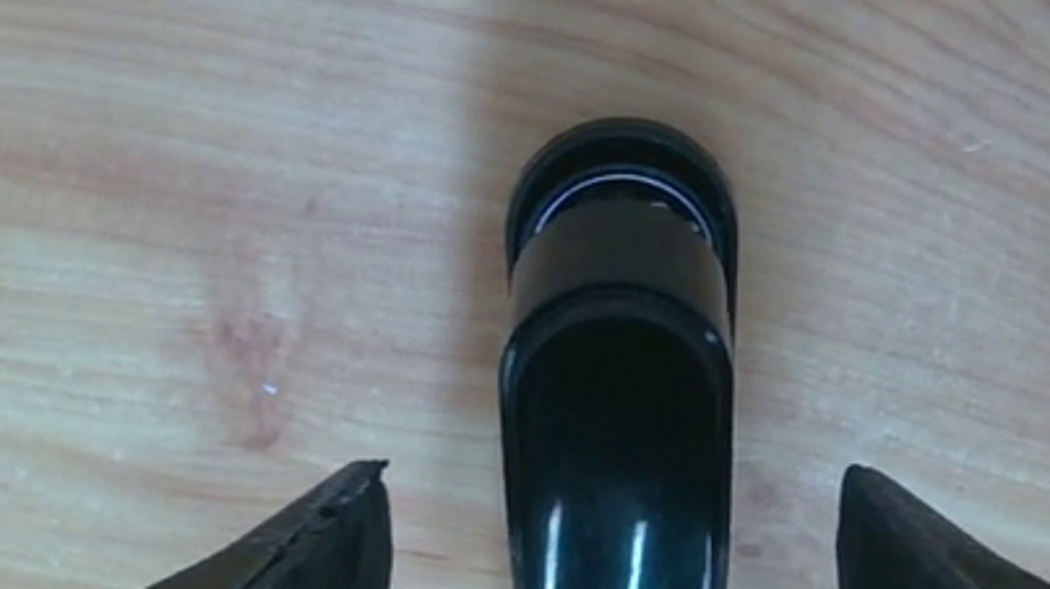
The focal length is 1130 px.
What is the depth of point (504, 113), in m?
0.177
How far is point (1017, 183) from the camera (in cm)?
17.9
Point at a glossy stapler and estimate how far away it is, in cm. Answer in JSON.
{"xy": [616, 371], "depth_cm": 12.5}
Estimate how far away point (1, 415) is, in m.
0.196
